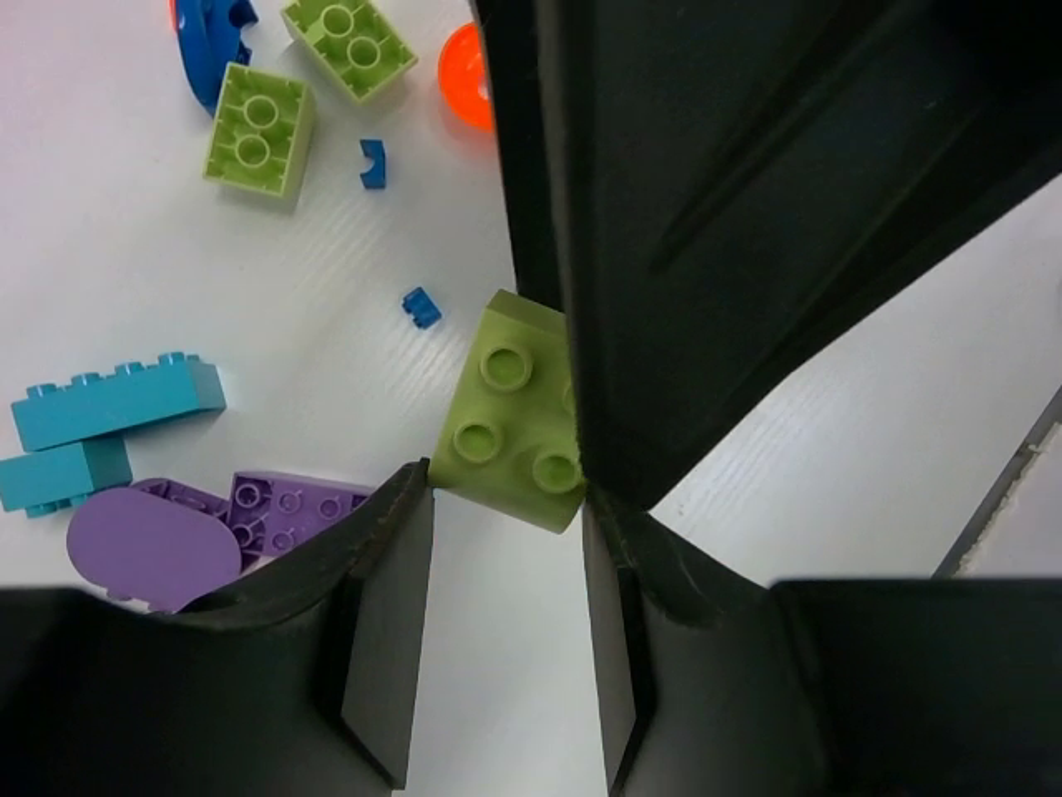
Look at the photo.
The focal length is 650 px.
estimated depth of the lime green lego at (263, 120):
260 millimetres.
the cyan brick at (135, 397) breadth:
21 millimetres.
